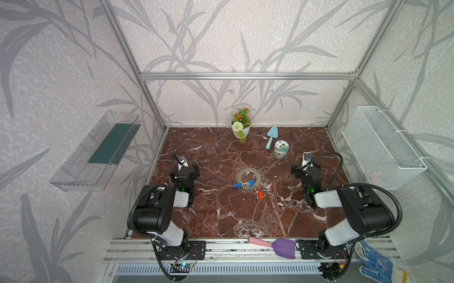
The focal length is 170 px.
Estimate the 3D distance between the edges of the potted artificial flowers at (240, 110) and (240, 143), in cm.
20.5
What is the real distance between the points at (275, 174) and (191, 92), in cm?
71.0
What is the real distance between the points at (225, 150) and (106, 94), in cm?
66.0
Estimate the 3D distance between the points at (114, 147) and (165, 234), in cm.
37.1
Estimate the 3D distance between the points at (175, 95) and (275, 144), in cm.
69.0
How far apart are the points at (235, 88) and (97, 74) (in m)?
0.661
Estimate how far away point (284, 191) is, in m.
0.933
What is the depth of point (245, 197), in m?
0.910
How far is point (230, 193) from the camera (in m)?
0.921
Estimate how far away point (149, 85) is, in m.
1.029
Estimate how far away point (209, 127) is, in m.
1.236
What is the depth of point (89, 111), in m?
0.668
